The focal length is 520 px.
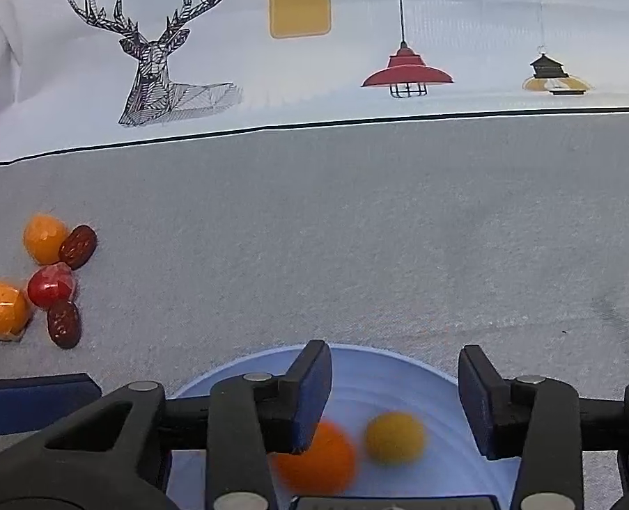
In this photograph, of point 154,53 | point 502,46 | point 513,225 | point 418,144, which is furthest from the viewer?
point 154,53

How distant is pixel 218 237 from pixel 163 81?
0.231m

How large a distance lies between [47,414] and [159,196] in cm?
25.2

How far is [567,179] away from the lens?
0.336m

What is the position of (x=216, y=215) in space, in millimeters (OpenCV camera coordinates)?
(-69, -27, 362)

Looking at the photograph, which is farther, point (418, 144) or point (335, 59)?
point (335, 59)

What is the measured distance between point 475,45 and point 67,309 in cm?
41.2

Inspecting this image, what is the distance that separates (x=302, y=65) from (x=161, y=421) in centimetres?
43.4

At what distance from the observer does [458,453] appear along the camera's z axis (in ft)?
0.709

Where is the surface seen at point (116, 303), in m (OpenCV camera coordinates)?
(-0.129, 0.031, 0.320)

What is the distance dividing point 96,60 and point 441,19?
360 mm

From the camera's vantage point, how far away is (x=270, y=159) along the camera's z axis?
0.396 metres

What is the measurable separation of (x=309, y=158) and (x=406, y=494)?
257 millimetres

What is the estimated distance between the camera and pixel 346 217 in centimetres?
34.3

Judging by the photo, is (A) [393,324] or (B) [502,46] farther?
(B) [502,46]

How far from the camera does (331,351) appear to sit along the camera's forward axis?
248mm

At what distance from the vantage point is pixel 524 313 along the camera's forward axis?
0.271m

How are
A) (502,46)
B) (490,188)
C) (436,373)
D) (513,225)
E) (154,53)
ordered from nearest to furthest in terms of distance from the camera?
(436,373) → (513,225) → (490,188) → (502,46) → (154,53)

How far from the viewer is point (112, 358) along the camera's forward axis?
0.291 metres

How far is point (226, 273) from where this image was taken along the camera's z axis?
324 mm

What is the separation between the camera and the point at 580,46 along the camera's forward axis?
1.423 feet

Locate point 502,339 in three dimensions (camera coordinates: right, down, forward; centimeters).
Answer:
(9.9, 4.6, 26.3)

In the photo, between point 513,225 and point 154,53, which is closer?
point 513,225
